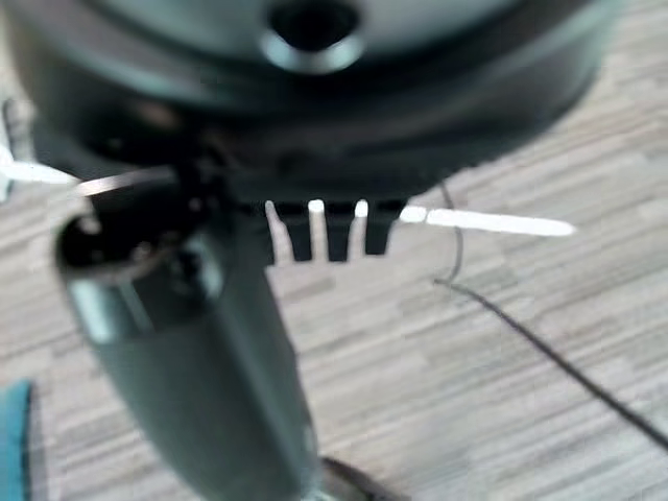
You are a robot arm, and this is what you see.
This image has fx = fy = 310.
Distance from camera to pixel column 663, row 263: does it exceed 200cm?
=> no
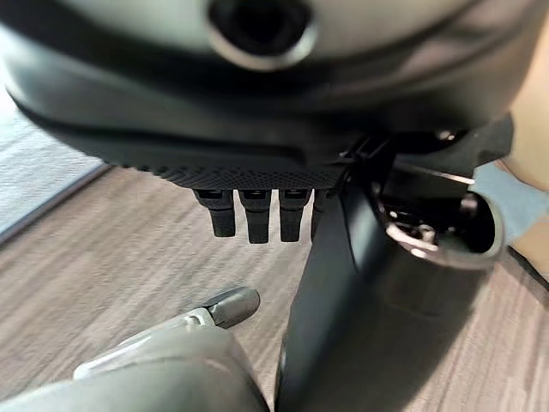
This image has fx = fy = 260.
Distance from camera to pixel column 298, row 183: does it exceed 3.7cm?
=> yes
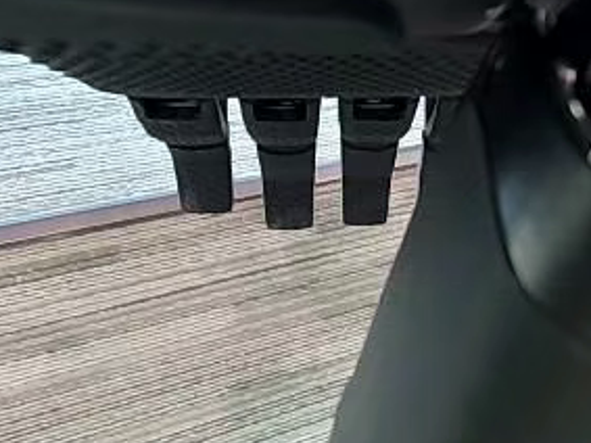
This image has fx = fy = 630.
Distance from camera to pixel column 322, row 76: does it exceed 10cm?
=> no
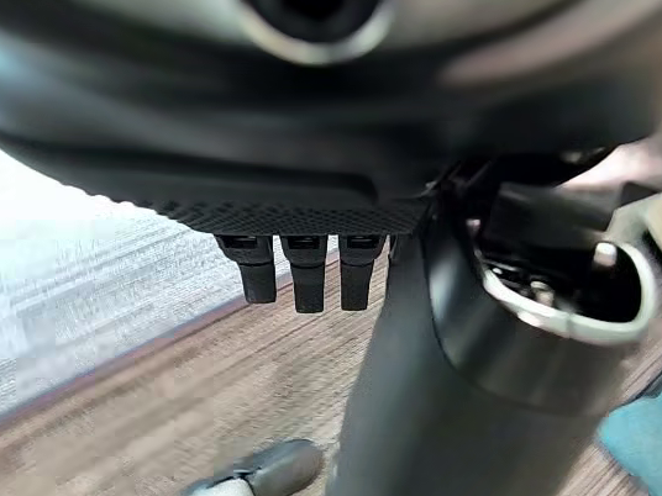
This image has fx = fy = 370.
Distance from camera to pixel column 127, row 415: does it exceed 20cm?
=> yes
